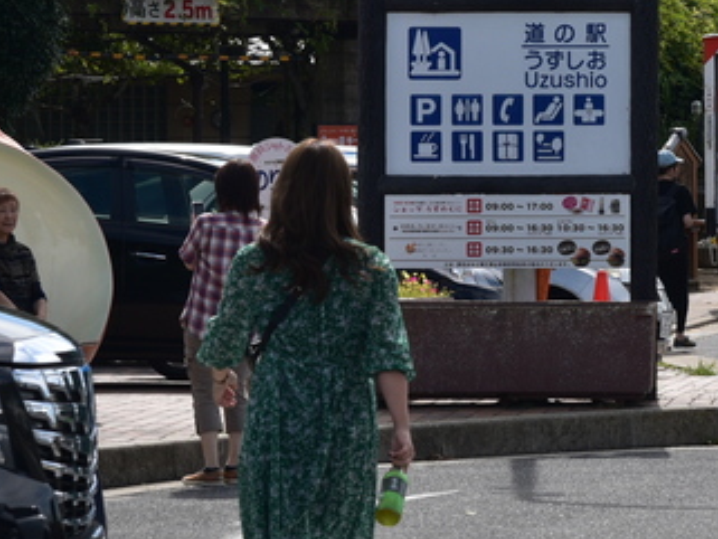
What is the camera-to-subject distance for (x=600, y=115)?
1353 centimetres

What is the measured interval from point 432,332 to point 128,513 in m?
3.31

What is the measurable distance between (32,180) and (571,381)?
340 cm

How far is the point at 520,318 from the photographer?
13.4 m

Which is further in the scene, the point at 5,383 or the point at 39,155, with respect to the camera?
the point at 39,155

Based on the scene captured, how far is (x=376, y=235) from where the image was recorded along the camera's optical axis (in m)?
13.7

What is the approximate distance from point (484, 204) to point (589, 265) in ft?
2.40

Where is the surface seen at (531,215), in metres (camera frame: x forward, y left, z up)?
(13.60, -1.04, 0.32)

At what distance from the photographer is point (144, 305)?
51.5 feet

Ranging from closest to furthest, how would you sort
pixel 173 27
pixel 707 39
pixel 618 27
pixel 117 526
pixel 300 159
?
1. pixel 300 159
2. pixel 117 526
3. pixel 618 27
4. pixel 707 39
5. pixel 173 27

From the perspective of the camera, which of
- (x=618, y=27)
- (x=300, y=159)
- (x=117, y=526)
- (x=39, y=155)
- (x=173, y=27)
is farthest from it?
(x=173, y=27)

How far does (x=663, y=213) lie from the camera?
19.2 metres

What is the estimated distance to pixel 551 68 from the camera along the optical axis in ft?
44.3

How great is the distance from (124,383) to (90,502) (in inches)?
424

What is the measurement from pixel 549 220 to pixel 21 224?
10.3 ft

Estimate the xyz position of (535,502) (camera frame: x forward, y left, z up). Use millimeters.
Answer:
(10677, -833, -1097)

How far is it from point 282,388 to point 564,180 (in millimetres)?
7376

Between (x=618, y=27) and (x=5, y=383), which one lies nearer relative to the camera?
(x=5, y=383)

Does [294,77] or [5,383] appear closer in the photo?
[5,383]

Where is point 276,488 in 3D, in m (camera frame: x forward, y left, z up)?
(6.33, 0.22, -0.60)

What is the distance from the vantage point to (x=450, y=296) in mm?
17019

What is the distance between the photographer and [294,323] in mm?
6383

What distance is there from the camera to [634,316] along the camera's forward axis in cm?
1324
